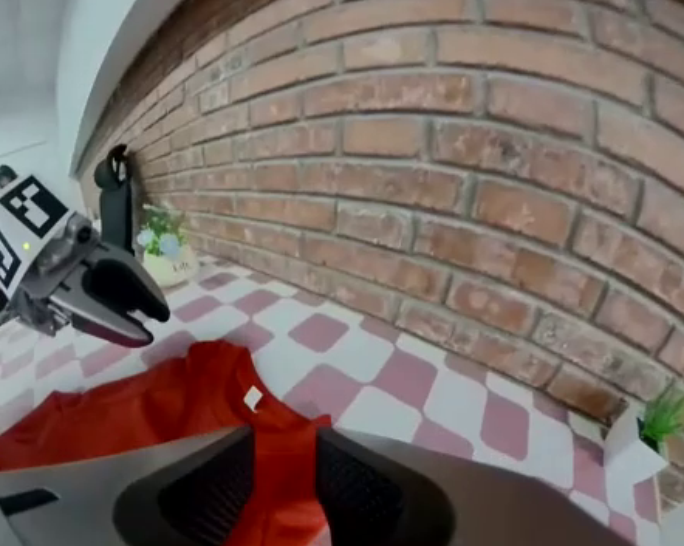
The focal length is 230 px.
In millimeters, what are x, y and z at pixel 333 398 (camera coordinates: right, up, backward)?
(-5, -137, -235)

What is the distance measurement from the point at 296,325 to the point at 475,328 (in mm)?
257

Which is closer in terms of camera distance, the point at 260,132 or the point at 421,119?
the point at 421,119

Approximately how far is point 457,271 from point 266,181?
34.4cm

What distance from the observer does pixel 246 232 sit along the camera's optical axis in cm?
48.6

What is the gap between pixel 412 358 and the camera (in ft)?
1.01

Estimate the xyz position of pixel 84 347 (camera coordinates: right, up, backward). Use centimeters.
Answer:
(-41.3, -10.5, -22.3)

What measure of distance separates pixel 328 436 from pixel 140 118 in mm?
1064

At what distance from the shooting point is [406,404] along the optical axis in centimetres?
23.9

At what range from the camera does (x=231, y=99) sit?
0.39 m

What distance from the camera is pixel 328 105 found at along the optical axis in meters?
0.31

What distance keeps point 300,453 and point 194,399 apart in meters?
0.13

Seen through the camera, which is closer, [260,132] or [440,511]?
[440,511]

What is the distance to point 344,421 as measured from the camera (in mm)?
210

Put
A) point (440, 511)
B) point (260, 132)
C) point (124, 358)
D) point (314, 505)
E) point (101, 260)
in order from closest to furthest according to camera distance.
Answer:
point (440, 511), point (314, 505), point (101, 260), point (124, 358), point (260, 132)

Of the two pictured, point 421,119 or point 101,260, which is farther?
point 421,119

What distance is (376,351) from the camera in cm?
31.4

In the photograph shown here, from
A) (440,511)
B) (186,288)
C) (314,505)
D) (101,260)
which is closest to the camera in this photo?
(440,511)

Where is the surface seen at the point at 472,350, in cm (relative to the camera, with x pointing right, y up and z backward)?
(18.9, -10.2, -31.2)

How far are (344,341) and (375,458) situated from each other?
26.7 centimetres

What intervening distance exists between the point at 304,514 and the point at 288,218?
410 millimetres

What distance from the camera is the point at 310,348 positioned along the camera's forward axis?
304mm

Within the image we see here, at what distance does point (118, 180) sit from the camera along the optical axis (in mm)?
623
